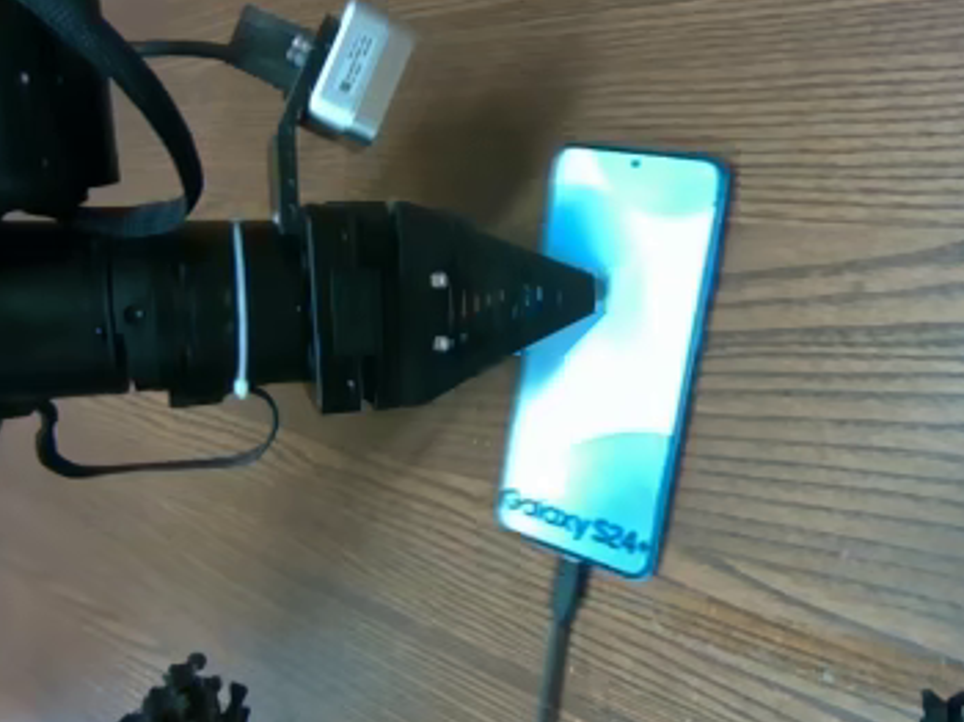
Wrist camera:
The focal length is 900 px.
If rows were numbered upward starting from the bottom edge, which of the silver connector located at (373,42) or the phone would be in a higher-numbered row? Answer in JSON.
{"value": "the silver connector"}
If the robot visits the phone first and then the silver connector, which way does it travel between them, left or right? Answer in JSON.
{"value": "left"}
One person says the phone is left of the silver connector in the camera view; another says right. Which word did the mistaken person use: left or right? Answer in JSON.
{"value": "left"}
